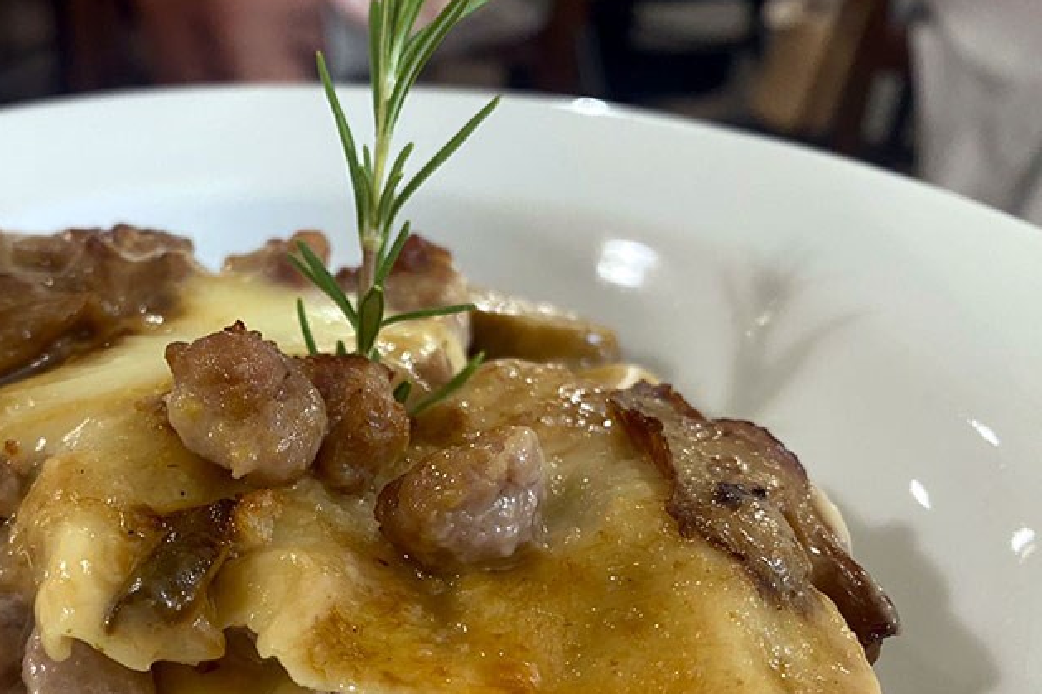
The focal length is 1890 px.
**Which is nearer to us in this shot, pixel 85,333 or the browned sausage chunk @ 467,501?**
Pretty sure it's the browned sausage chunk @ 467,501.

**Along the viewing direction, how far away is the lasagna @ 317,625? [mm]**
Around 210 mm.

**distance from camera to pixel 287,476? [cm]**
22.1 cm.

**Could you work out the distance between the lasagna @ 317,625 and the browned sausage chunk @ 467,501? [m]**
That's roughly 0.022 m.

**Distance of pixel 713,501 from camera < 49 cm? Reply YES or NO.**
YES

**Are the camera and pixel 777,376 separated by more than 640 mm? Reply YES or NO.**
NO

